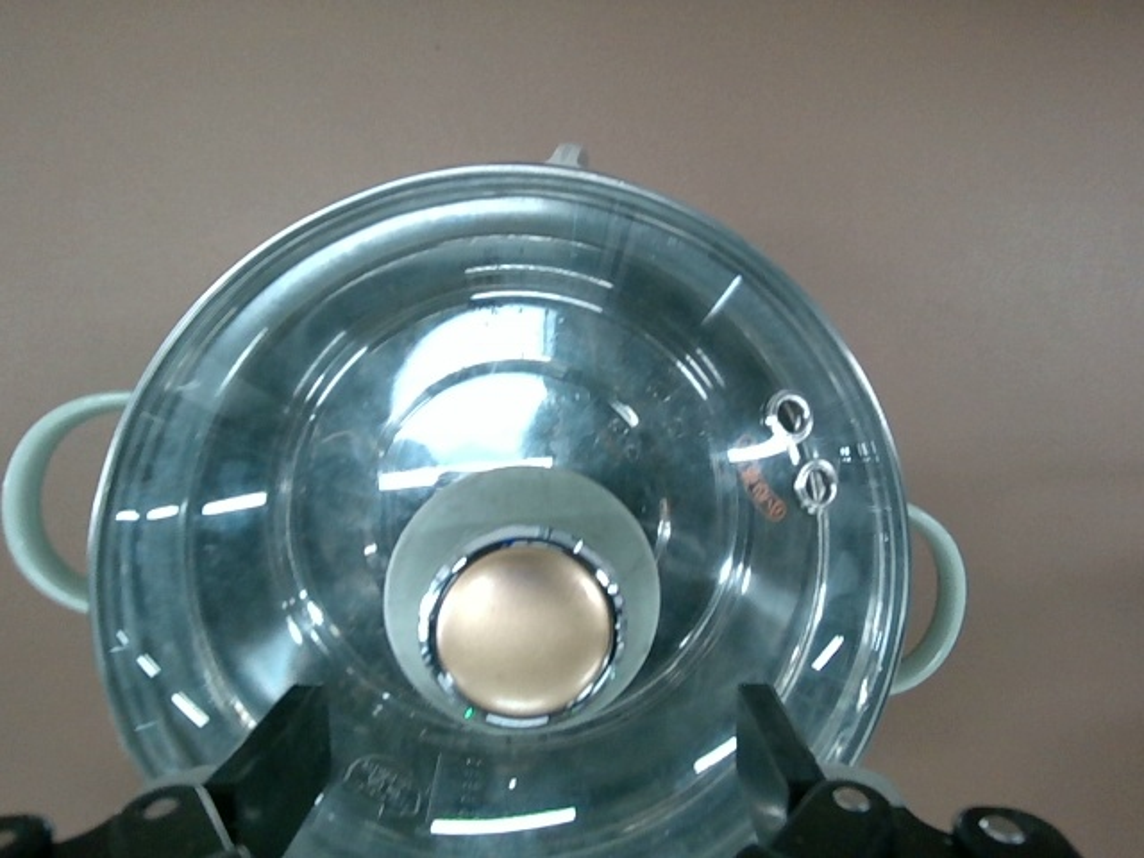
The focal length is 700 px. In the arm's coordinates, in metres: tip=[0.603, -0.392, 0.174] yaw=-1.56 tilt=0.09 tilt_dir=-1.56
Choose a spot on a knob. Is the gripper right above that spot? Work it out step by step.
Knob: at (524, 631)
Going straight down, the gripper lands at: (534, 698)
Error right in the picture ≈ -0.002 m
Error up in the picture ≈ 0.022 m
Picture right, in the arm's axes = (cos(yaw), sin(yaw)) = (cos(-1.56), sin(-1.56)) = (0.011, -1.000)
Picture up, in the arm's axes = (-sin(yaw), cos(yaw)) = (1.000, 0.011)
Move = error right × picture right + error up × picture up = -0.002 × (0.011, -1.000) + 0.022 × (1.000, 0.011) = (0.022, 0.002) m
Target = tip + move = (0.603, -0.392) + (0.022, 0.002) = (0.625, -0.390) m
Length of the move = √(0.022² + 0.002²) = 0.022 m
Lined up (within 0.02 m)? 0.022 ≥ 0.02, so no
